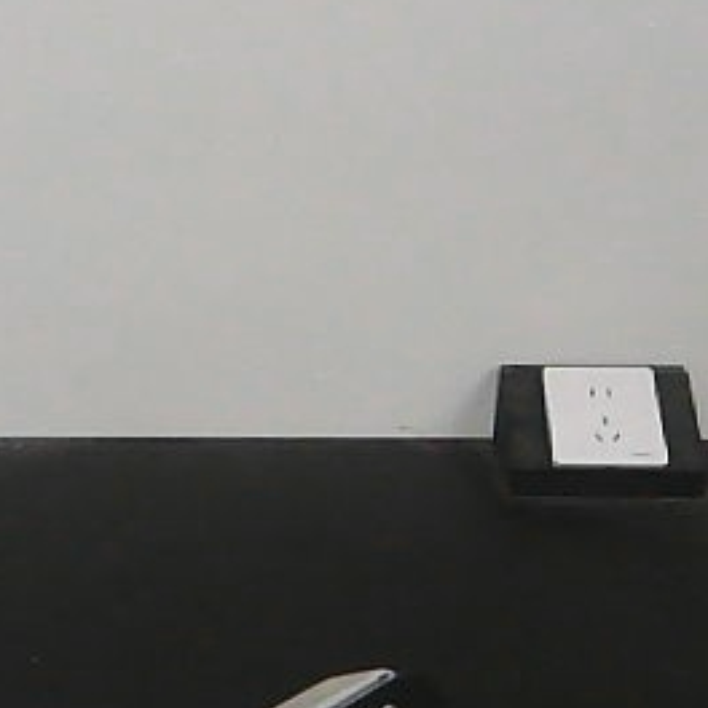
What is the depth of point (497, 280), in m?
1.02
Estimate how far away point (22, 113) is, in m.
0.97
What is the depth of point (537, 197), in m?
0.99
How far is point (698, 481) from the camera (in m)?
0.99
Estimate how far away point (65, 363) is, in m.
1.05
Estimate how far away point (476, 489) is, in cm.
100.8
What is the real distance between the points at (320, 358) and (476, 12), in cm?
29.0
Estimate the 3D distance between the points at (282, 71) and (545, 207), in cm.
22.1
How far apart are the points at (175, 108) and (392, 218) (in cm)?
18.2
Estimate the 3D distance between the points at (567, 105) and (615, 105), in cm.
3.6
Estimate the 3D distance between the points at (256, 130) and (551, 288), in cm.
25.8
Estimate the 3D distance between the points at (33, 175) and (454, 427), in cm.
38.7
